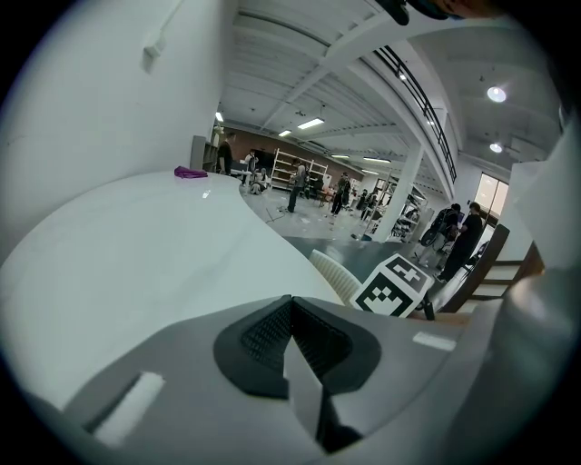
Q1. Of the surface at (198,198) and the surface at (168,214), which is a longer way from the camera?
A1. The surface at (198,198)

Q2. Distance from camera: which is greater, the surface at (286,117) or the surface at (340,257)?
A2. The surface at (286,117)

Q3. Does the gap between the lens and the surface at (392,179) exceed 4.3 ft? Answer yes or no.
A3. Yes

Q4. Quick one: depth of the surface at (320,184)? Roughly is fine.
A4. 18 ft

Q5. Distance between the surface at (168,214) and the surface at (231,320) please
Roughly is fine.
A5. 1 ft

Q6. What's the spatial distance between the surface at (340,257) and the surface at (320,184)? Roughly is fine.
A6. 13 ft

